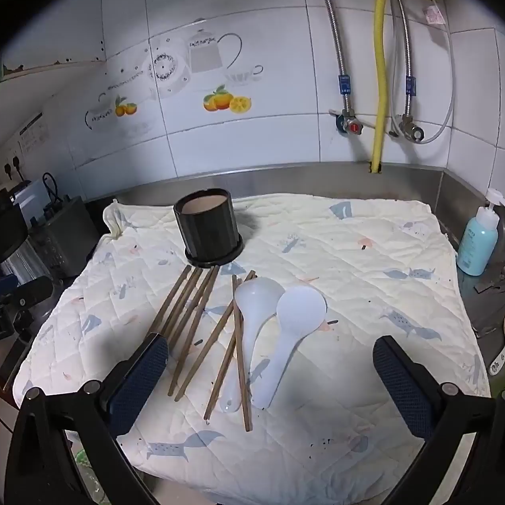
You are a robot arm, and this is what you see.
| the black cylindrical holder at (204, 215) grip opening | 9.7 centimetres |
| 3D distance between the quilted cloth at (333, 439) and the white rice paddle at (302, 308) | 18.2 centimetres |
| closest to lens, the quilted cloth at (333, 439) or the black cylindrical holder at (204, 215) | the quilted cloth |
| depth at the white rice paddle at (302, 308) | 33.2 centimetres |
